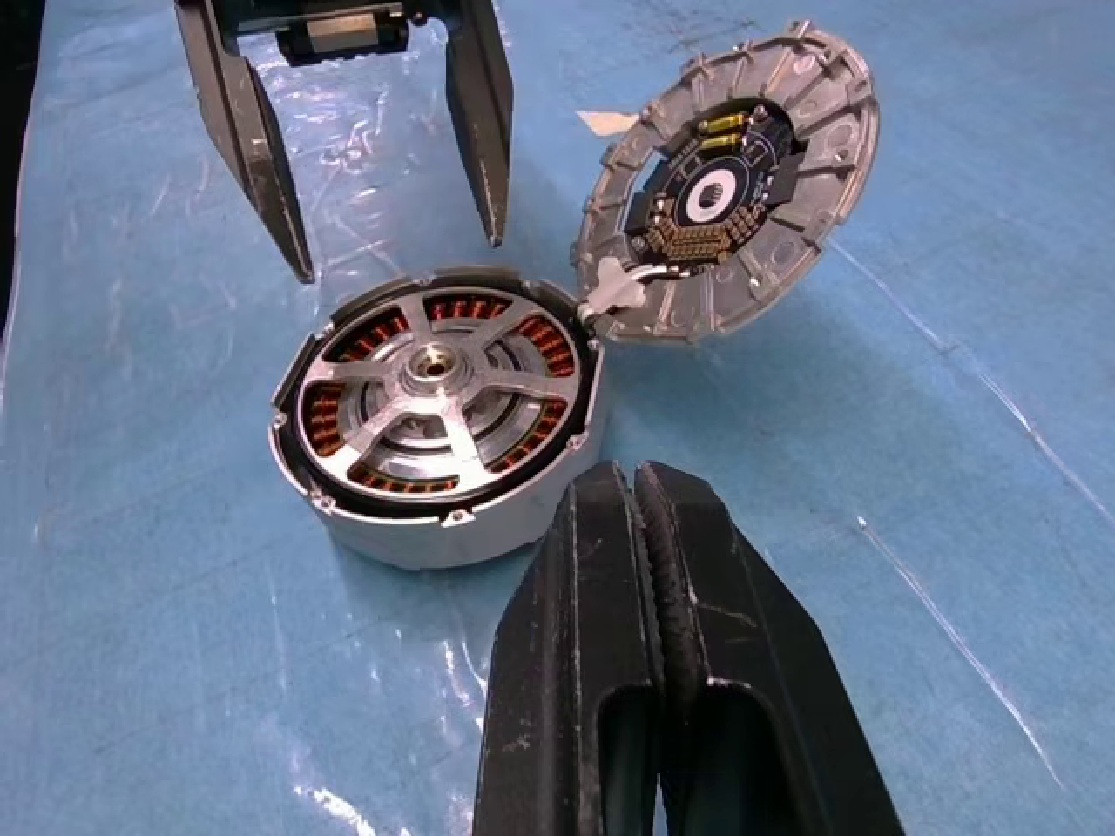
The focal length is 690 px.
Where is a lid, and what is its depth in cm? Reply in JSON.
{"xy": [722, 192], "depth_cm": 18.3}
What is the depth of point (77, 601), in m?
0.200
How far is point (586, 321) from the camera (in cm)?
19.6
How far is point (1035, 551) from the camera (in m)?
0.185
